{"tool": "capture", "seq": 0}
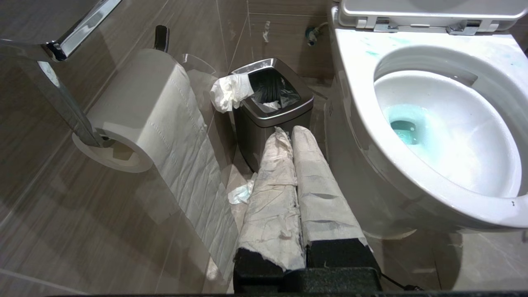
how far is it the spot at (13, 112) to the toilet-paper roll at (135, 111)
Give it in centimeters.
8.6

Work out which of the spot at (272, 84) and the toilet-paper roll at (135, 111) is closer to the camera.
toilet-paper roll at (135, 111)

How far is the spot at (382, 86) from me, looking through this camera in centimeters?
64.4

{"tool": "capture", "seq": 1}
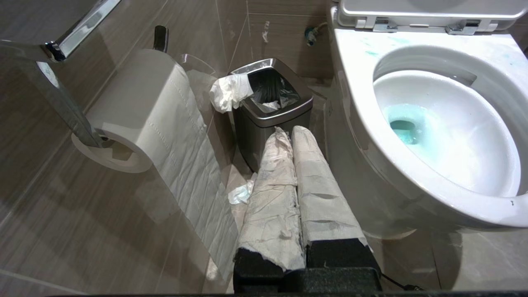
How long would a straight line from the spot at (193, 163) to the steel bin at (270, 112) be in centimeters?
38.5

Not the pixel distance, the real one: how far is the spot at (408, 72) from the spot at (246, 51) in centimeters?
61.7

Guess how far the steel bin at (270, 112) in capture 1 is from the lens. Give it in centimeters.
66.8

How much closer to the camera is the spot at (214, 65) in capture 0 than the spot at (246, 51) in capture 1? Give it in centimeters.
40.1

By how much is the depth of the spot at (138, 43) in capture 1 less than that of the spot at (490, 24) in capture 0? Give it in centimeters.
26.4

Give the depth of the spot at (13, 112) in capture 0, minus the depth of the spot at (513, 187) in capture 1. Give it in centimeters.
-24.7

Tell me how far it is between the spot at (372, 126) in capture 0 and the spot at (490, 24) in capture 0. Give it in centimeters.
43.0

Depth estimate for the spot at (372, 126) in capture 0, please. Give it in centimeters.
46.3

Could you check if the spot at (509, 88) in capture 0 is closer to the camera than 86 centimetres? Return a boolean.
True

